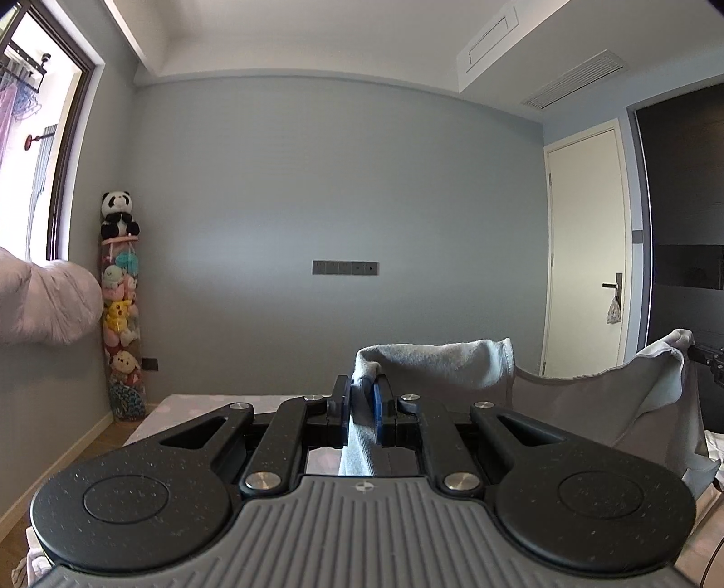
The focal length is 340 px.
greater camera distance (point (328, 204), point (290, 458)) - point (328, 204)
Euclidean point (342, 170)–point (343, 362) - 1.26 m
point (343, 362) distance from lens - 2.17 m
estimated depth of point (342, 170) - 2.12 m
